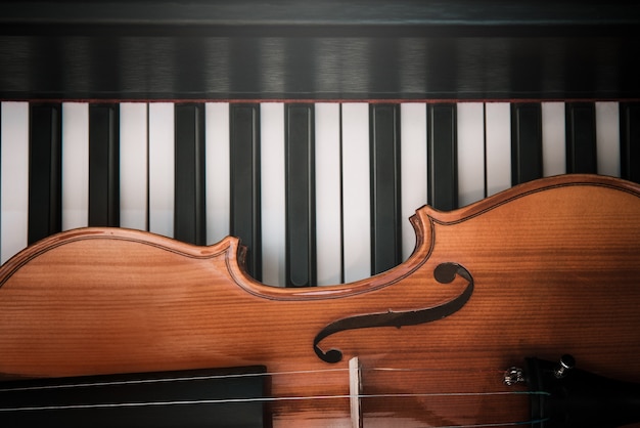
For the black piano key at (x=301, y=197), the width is 0.013 metres.
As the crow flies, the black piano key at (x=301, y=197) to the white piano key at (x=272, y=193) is 0.014 metres.
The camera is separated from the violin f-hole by 0.391 metres.
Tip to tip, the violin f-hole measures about 0.077 metres.
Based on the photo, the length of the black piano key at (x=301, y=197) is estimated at 0.087 metres.
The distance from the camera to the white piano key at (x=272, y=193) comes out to 0.425 metres.
